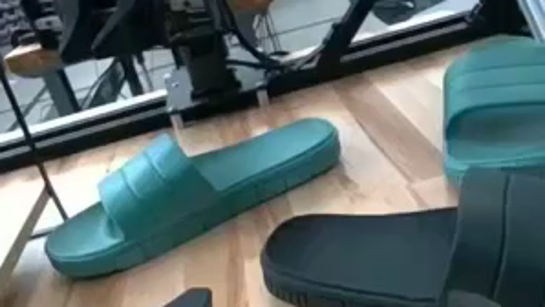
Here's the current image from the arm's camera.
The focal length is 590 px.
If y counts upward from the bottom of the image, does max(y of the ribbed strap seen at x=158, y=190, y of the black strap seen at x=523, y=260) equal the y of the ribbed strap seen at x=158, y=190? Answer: Yes
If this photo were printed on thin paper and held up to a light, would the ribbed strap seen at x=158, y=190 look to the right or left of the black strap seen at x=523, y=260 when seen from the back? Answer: Right
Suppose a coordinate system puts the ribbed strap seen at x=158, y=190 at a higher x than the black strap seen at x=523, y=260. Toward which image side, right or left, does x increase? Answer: Left
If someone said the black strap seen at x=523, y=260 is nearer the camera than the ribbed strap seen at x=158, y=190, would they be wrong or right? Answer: Right
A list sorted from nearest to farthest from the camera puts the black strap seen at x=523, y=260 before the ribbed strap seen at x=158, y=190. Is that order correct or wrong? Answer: Correct
